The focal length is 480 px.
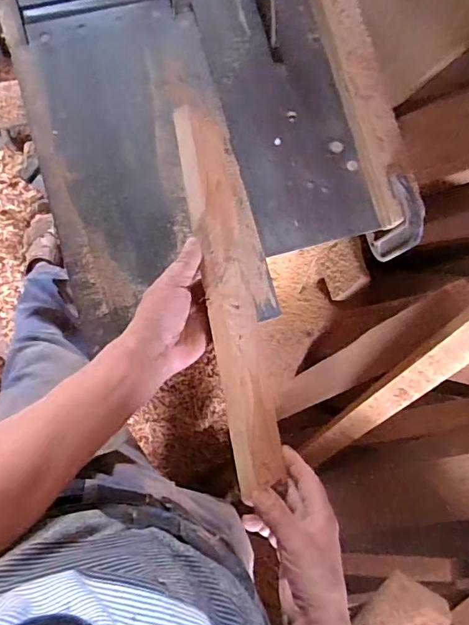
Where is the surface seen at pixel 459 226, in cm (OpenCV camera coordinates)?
(40.2, -15.4, 85.1)

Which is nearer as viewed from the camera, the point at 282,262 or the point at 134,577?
the point at 134,577

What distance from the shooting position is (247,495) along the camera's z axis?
457mm

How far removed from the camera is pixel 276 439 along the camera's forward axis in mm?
520

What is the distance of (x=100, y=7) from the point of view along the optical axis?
0.68 meters

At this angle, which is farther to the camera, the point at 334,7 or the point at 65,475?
the point at 334,7

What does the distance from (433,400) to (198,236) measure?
0.66 metres

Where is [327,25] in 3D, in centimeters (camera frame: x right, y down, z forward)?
(13.4, -41.3, 68.4)

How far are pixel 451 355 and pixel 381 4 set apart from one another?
687 millimetres

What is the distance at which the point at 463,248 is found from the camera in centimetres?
84.7

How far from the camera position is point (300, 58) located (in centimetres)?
70.4

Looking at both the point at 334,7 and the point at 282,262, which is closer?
the point at 334,7

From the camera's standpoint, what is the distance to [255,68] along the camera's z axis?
69.5 centimetres

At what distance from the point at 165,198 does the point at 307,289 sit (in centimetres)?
44.9

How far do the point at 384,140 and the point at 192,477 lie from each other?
0.90m

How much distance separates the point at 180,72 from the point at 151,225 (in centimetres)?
22.6

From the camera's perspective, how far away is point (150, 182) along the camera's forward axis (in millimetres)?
652

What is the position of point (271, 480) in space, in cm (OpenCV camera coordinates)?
(3.9, 17.5, 49.2)

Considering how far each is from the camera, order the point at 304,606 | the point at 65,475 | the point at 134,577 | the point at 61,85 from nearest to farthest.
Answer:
1. the point at 134,577
2. the point at 65,475
3. the point at 304,606
4. the point at 61,85

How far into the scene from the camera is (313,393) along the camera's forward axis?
101.3cm

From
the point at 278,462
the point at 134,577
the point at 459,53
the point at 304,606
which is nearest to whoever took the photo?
the point at 134,577

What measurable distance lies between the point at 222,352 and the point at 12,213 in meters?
0.89

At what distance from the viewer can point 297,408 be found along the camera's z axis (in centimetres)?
105.2
